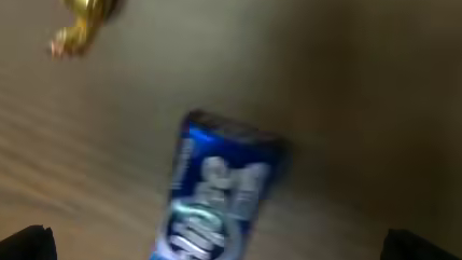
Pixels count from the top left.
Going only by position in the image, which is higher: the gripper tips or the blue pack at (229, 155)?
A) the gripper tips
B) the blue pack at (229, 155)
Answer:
B
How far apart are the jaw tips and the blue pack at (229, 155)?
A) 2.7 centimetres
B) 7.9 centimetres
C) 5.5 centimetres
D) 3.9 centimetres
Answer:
C
